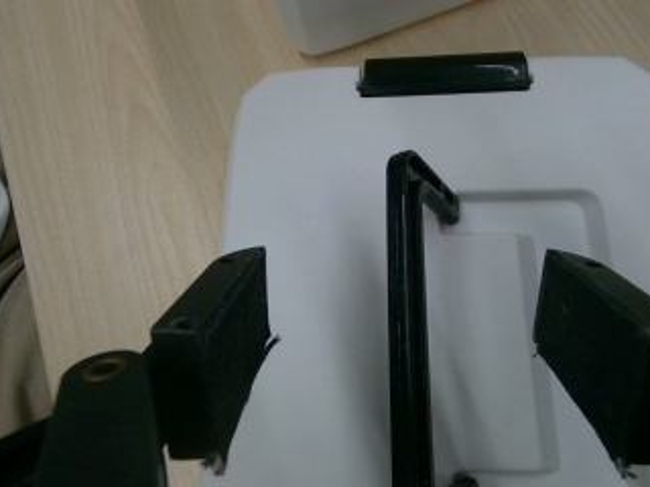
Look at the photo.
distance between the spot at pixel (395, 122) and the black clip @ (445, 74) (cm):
3.0
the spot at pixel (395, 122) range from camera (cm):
17.7
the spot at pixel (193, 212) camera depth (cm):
20.9
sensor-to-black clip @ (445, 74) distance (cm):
17.8
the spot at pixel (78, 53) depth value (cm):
24.6
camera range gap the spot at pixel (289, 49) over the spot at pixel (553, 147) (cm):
6.5
